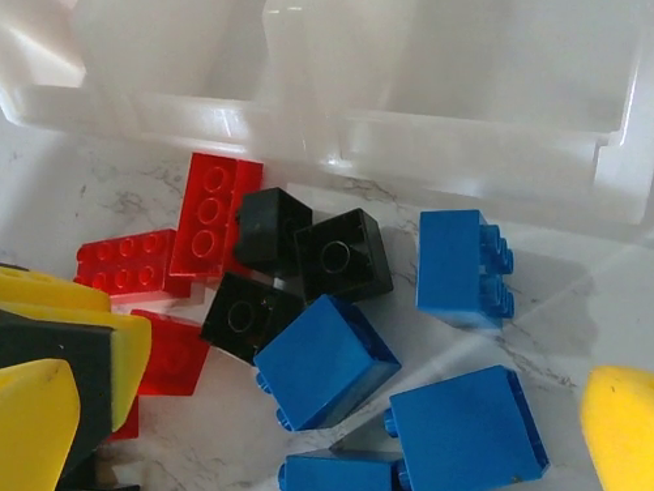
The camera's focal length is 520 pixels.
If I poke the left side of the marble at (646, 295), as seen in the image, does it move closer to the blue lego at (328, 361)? No.
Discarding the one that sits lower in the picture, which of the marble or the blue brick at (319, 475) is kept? The marble.
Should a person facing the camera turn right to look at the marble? No.
